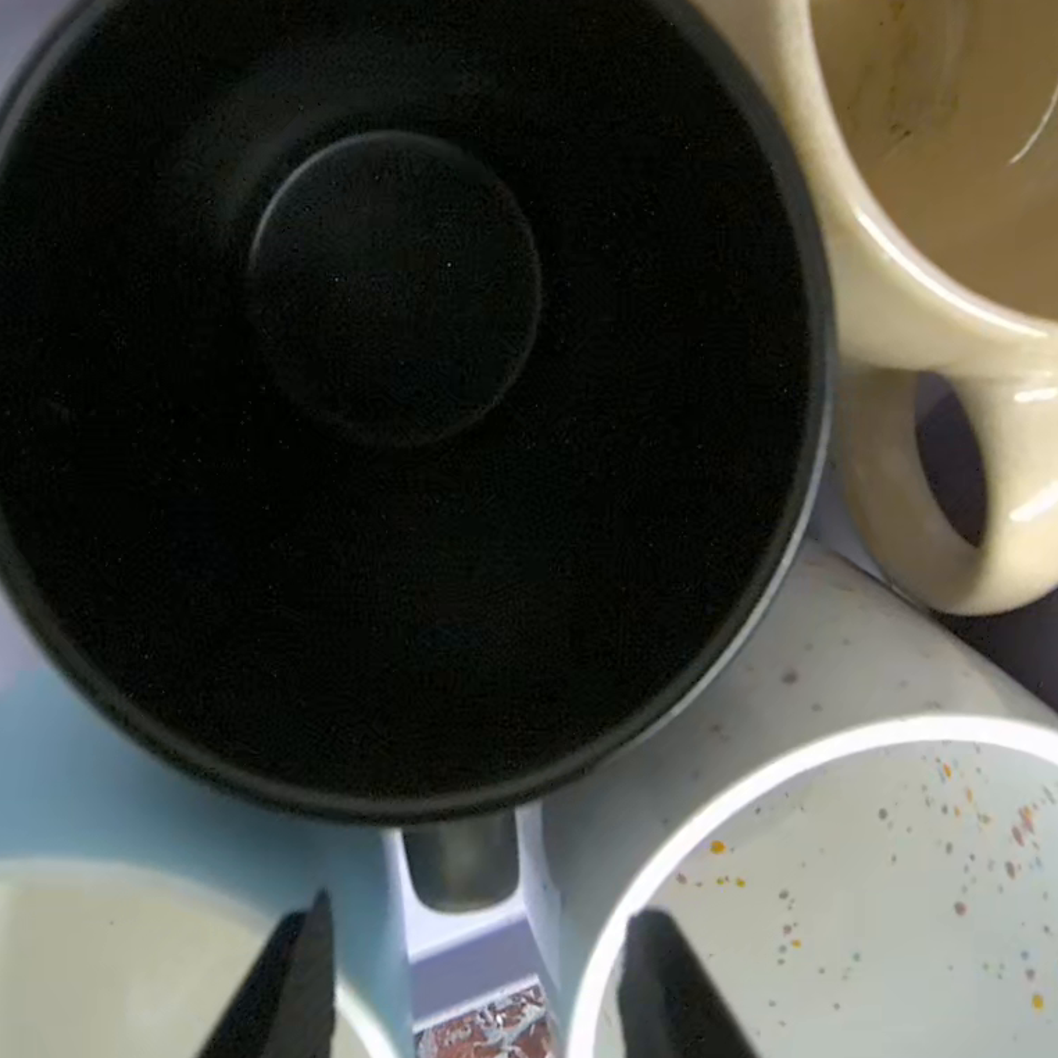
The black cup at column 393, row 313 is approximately 8.7 centimeters in width.
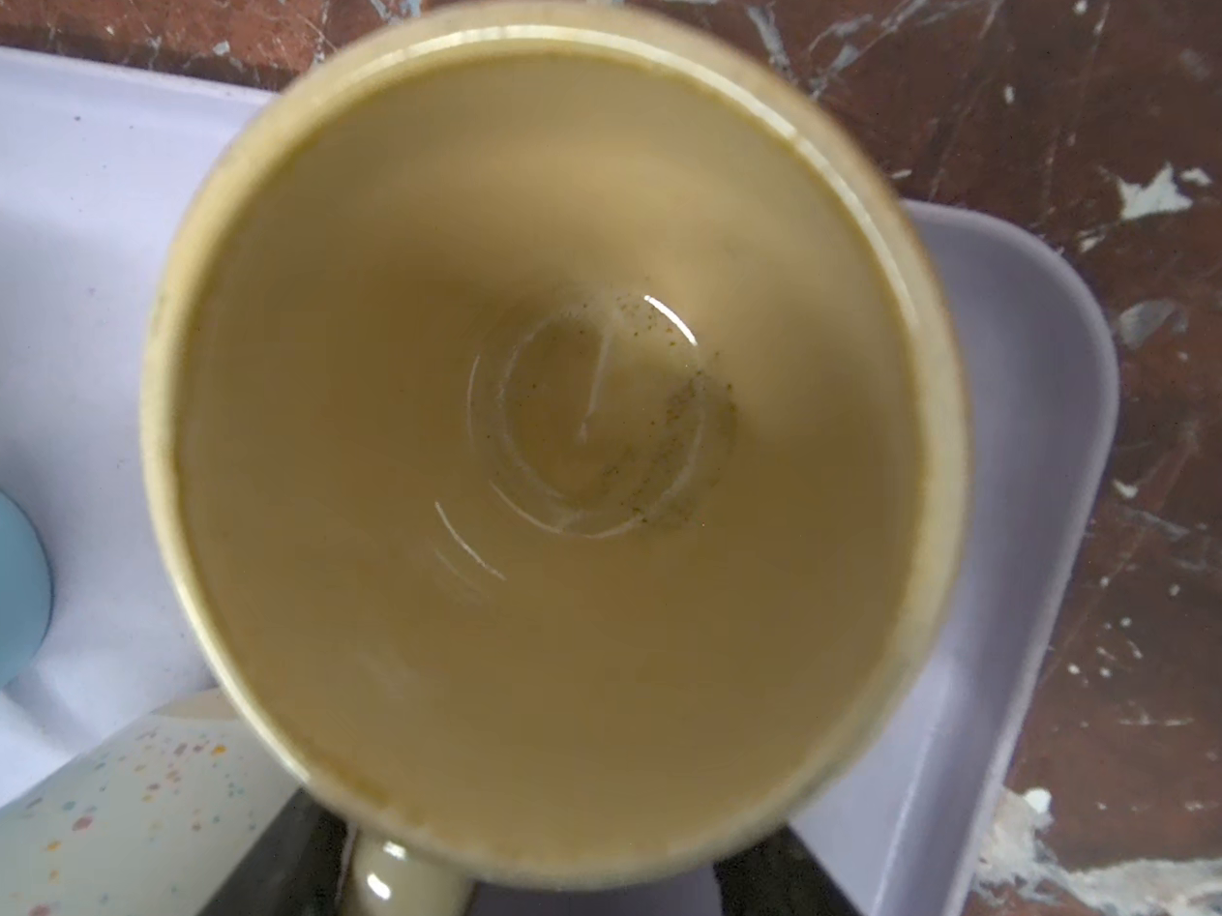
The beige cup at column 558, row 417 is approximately 8.6 centimeters in width.
